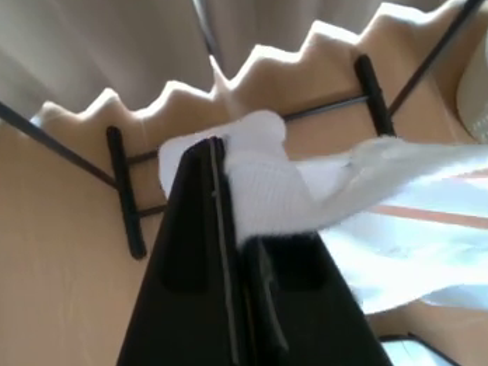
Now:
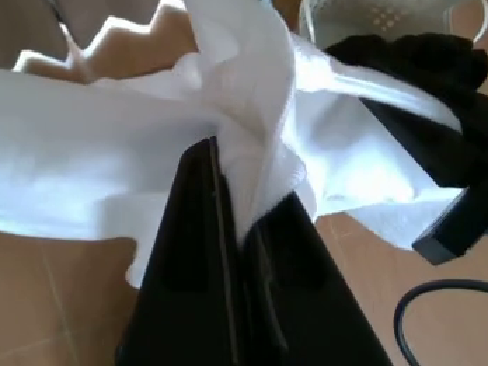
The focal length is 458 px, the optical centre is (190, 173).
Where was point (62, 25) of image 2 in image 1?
[211, 57]
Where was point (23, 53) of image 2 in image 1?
[168, 85]
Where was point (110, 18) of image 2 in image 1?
[257, 47]
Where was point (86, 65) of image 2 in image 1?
[230, 96]
